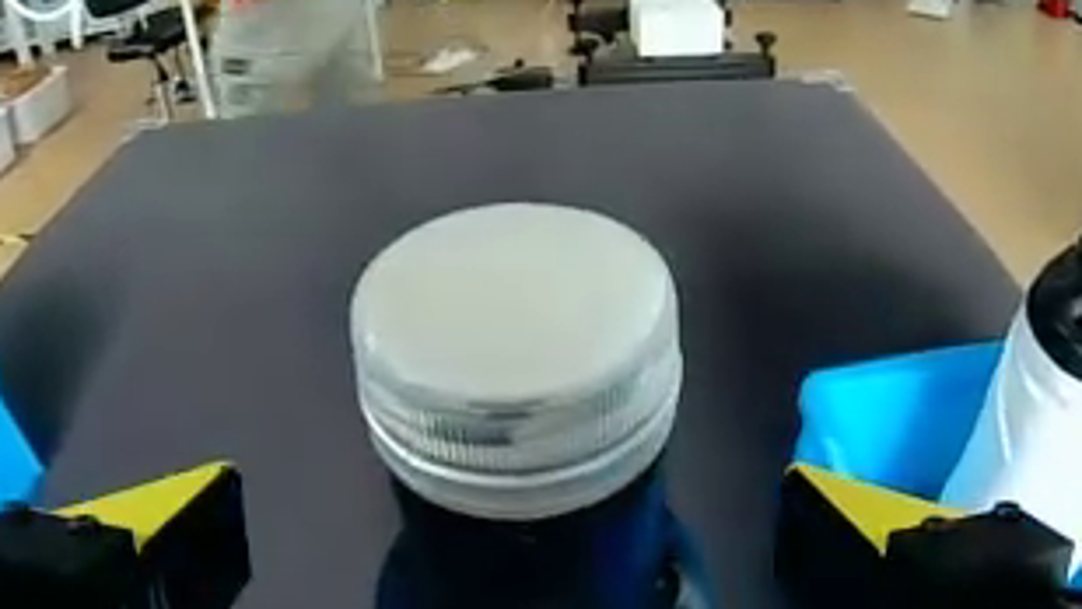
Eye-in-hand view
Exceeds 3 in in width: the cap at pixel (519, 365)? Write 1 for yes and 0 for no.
0
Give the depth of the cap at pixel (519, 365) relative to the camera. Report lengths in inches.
Around 3.0 in
